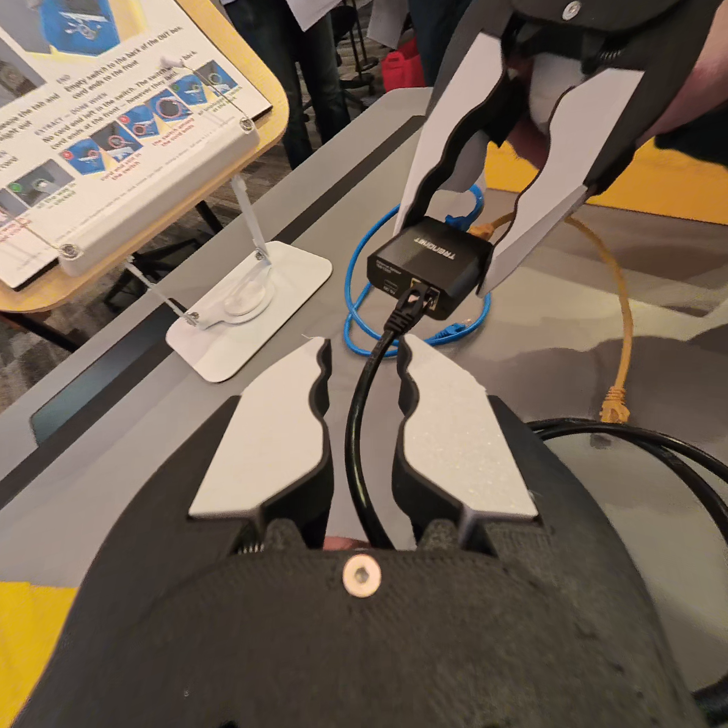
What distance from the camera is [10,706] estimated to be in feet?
0.539

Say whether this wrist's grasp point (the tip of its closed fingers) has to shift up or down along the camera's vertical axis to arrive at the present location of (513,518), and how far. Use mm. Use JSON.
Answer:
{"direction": "down", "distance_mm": 41}

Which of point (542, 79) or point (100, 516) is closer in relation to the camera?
point (542, 79)

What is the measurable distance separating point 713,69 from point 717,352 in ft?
0.667

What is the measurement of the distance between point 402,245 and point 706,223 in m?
0.354

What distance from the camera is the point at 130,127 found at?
0.272 meters

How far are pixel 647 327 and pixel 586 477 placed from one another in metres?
0.149

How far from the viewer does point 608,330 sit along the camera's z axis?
273 millimetres

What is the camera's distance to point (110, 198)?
260 millimetres

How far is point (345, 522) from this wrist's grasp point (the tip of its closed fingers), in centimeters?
17.6

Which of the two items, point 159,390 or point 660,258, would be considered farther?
point 159,390

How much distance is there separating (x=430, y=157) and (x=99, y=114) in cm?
30.2

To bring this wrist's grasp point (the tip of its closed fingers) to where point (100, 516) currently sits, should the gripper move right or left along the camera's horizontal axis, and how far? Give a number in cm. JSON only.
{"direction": "left", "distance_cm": 27.2}

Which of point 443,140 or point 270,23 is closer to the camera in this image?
point 443,140

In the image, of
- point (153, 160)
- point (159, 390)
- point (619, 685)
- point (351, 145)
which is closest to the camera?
point (619, 685)

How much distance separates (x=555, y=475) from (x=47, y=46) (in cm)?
46.1

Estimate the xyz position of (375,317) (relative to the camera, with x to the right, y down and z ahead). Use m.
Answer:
(0.014, -0.054, 0.357)

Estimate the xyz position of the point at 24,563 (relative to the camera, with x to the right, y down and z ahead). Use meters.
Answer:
(-0.346, 0.203, 0.311)

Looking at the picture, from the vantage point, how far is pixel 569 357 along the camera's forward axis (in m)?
0.271

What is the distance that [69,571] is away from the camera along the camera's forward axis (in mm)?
293

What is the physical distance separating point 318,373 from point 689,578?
0.836ft

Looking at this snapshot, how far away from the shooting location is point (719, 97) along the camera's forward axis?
146 millimetres

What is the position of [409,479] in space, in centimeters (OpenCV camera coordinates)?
(1.0, 2.6, 6.9)

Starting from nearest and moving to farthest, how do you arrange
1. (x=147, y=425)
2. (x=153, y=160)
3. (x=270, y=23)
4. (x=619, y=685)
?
(x=619, y=685) < (x=153, y=160) < (x=147, y=425) < (x=270, y=23)

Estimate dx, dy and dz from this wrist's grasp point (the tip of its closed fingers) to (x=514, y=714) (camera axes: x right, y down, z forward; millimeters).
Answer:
(18, 53, -106)

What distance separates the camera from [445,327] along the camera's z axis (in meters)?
0.322

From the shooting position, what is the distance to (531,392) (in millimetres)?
263
